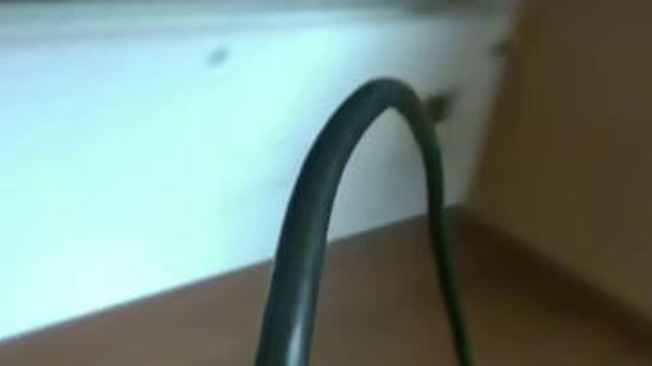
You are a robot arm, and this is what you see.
For this image, determine the depth of point (182,179). I need it in inches. Number only.
=> 29.4
Need the camera-distance difference: point (582,217) minus point (334,361). I need it in inches. Number only.
=> 9.9
depth of point (526,354)
I need it in inches. Number only.
=> 32.4
Point (553,87) is how far from the camera? I need it in inches. Number only.
=> 39.7
please estimate depth for point (607,192)
I need it in inches. Number only.
=> 37.7
